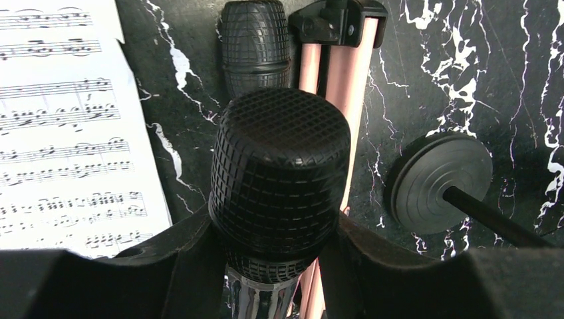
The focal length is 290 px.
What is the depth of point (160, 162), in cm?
22.8
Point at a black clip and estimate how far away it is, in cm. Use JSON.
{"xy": [328, 21], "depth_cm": 17.2}
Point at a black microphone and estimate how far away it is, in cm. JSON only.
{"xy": [282, 149], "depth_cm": 7.8}
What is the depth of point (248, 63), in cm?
17.3
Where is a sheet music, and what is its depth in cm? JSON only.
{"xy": [83, 204], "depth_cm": 22.5}
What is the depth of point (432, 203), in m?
0.278
